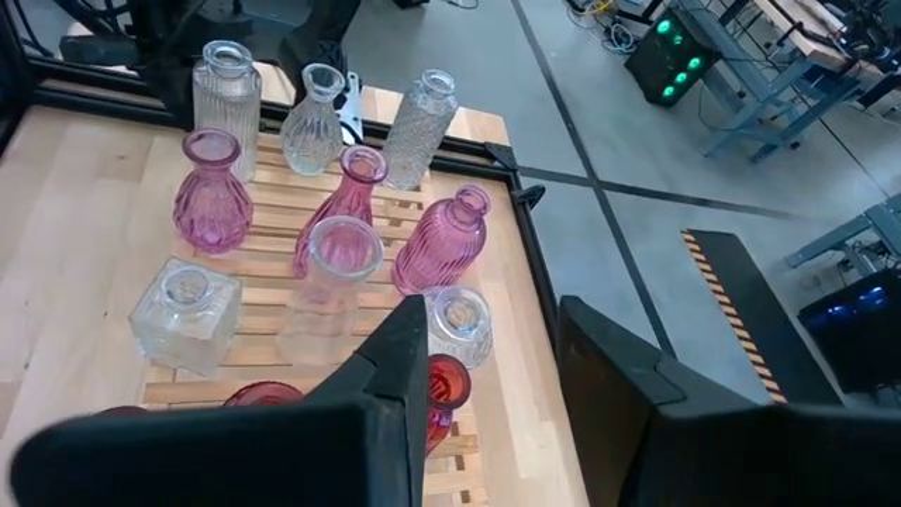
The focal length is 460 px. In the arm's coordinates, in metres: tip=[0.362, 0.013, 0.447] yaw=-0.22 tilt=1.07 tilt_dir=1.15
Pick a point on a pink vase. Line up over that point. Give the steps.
Pink vase: pixel (214, 206)
Where the gripper would land: below the picture
Gap right in the picture: about -0.127 m
Gap up in the picture: about 0.194 m
Picture right, in the arm's axes = (cos(yaw), sin(yaw)) = (cos(-0.22), sin(-0.22)) = (0.976, -0.218)
Picture up, in the arm's axes = (-sin(yaw), cos(yaw)) = (0.218, 0.976)
Move = gap right * picture right + gap up * picture up = -0.127 * (0.976, -0.218) + 0.194 * (0.218, 0.976) = (-0.082, 0.217) m
New position = tip + move = (0.362, 0.013) + (-0.082, 0.217) = (0.280, 0.230) m
Length of the move = sqrt((-0.082)^2 + 0.217^2) = 0.232 m
Lined up to begin with (within 0.02 m)? 0.232 >= 0.02, so no
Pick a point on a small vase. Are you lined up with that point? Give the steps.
Small vase: pixel (311, 127)
Where the gripper would land: below the picture
Gap right in the picture: about -0.077 m
Gap up in the picture: about 0.320 m
Picture right, in the arm's axes = (cos(yaw), sin(yaw)) = (cos(-0.22), sin(-0.22)) = (0.976, -0.218)
Picture up, in the arm's axes = (-sin(yaw), cos(yaw)) = (0.218, 0.976)
Move = gap right * picture right + gap up * picture up = -0.077 * (0.976, -0.218) + 0.320 * (0.218, 0.976) = (-0.005, 0.329) m
New position = tip + move = (0.362, 0.013) + (-0.005, 0.329) = (0.357, 0.342) m
Length of the move = sqrt((-0.005)^2 + 0.329^2) = 0.329 m
Lined up (within 0.02 m)? 0.329 >= 0.02, so no
